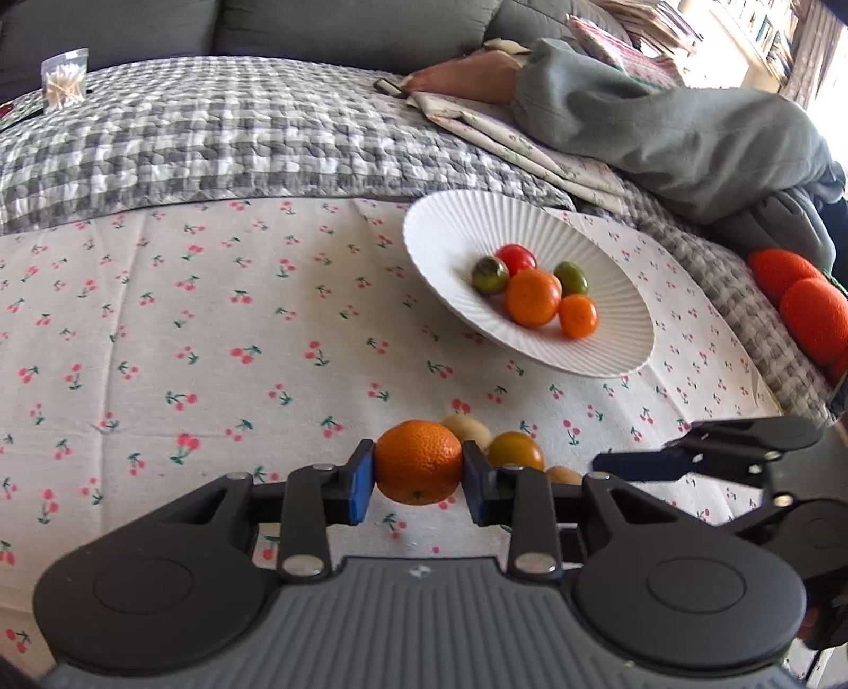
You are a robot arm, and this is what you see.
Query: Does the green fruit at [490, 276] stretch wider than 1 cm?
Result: Yes.
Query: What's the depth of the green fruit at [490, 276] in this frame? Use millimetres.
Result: 277 mm.
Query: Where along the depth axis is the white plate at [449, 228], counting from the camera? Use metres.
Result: 0.312 m.
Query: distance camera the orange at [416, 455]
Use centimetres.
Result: 13.5 cm.
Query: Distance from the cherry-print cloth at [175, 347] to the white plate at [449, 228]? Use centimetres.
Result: 22.5 cm.
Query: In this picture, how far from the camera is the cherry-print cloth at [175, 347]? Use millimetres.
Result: 203 mm.
